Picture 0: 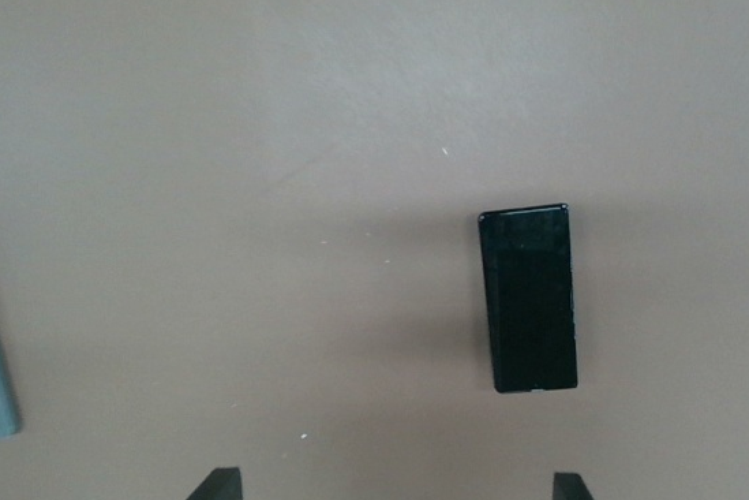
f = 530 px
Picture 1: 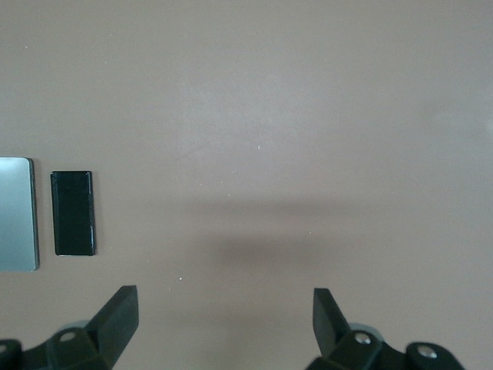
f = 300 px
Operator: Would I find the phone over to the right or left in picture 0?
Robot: right
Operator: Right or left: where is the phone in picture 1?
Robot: left
